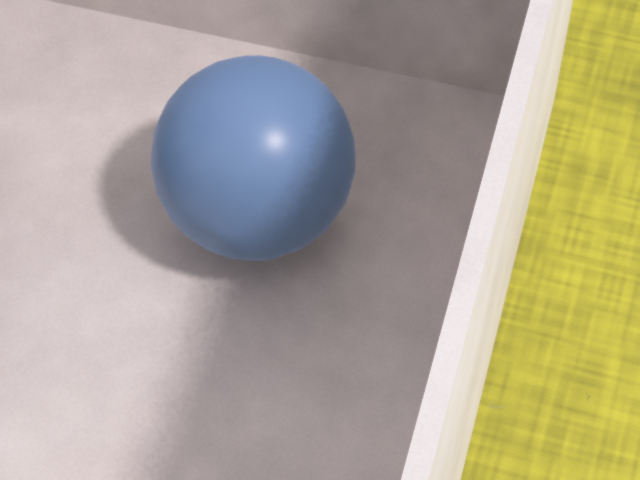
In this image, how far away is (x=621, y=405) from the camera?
55.0 cm

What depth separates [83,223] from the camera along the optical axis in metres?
0.586

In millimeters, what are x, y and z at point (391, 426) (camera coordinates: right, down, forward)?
(22, 59, 541)

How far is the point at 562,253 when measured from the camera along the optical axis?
1.923 feet

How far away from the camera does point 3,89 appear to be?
62.2cm

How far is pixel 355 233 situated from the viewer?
586 mm

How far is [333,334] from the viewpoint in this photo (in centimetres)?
56.1

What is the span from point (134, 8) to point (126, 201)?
0.087m

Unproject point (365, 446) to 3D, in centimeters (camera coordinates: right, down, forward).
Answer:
(1.4, 6.4, 53.6)

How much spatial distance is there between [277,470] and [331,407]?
28mm

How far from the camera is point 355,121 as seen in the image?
616 mm

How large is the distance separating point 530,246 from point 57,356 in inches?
6.44

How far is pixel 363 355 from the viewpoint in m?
0.556

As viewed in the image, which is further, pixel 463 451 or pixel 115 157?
pixel 115 157

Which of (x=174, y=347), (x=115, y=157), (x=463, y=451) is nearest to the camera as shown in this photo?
(x=463, y=451)

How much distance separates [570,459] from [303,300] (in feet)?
0.333

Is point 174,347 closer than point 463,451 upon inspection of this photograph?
No

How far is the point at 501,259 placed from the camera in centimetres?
46.5

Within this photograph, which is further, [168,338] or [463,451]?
[168,338]

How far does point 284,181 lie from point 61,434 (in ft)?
0.345

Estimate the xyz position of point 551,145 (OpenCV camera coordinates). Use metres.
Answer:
(0.083, -0.034, 0.615)

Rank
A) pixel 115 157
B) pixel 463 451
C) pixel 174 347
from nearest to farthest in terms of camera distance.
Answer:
pixel 463 451 < pixel 174 347 < pixel 115 157

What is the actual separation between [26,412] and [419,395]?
0.124 meters
